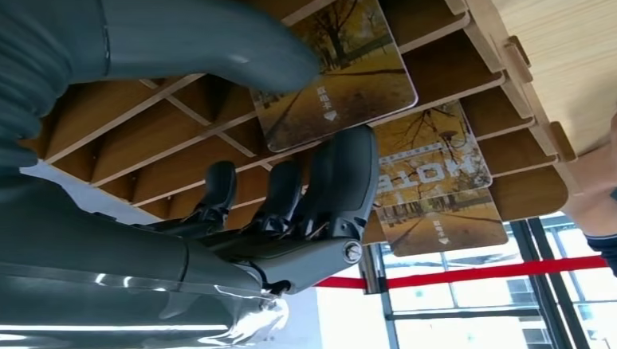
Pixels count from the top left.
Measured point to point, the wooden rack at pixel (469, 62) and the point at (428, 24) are 25 mm apart.
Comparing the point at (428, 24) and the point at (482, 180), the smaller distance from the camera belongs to the point at (428, 24).
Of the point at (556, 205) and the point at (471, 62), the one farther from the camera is the point at (556, 205).
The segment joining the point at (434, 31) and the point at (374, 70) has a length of 20 mm.
